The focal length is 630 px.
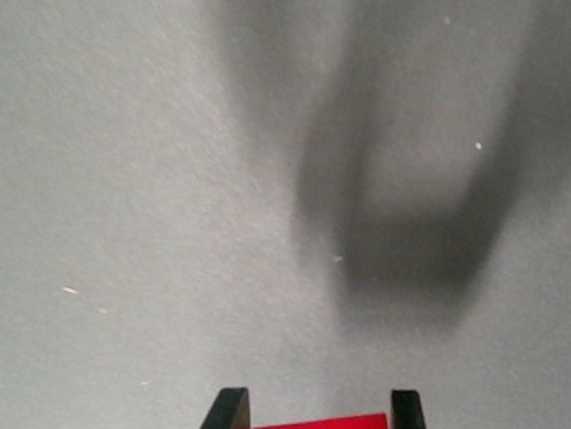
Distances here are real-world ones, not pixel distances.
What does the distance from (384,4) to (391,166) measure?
1.63 inches

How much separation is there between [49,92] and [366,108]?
8.1cm

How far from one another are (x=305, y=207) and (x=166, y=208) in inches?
1.56

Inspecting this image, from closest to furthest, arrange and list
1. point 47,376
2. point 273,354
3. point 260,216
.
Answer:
point 260,216
point 273,354
point 47,376

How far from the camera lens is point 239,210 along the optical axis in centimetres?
17.7

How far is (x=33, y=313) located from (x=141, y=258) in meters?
0.046

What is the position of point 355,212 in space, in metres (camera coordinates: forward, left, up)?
(0.171, -0.020, 0.001)

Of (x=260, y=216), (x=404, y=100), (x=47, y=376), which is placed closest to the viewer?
(x=404, y=100)

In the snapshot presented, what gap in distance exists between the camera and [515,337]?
0.188 meters

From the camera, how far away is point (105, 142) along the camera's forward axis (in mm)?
171

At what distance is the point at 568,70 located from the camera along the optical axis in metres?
0.139

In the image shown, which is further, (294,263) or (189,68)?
(294,263)

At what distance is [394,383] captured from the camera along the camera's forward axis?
0.673 feet

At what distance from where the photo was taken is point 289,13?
5.60 inches

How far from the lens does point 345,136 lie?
15.8cm

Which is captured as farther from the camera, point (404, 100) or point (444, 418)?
point (444, 418)

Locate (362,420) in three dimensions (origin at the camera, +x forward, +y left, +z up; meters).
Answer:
(0.143, -0.018, -0.048)

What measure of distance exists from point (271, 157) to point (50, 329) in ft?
0.335

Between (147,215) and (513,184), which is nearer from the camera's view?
(513,184)

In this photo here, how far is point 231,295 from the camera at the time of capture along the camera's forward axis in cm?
19.4

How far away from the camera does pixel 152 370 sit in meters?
0.217

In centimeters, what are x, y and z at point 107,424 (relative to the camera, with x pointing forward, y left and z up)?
(23.6, 6.5, -7.7)
